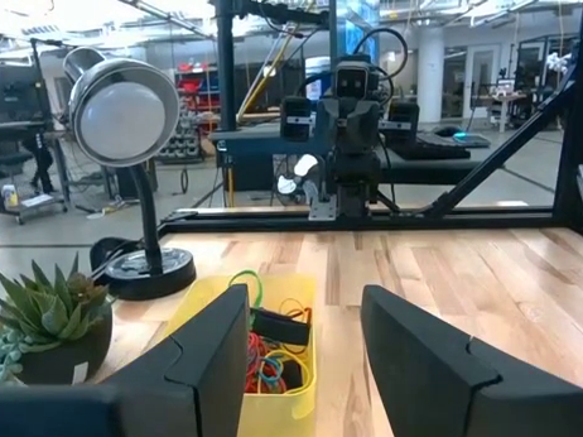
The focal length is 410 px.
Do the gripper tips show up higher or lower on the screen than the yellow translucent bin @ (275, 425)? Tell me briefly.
In the shot, the gripper tips appear higher than the yellow translucent bin @ (275, 425).
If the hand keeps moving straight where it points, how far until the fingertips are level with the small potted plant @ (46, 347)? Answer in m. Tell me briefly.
Estimated 0.188 m.
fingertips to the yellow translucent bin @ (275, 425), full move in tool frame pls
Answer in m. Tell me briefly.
0.007 m left, 0.145 m down and 0.102 m forward.
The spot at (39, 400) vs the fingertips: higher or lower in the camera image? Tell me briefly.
In the camera image, the spot at (39, 400) appears lower than the fingertips.
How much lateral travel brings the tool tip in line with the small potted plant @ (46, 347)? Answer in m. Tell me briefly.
0.198 m left.
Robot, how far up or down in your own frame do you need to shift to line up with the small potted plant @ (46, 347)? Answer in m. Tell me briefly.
Estimate: 0.152 m down.
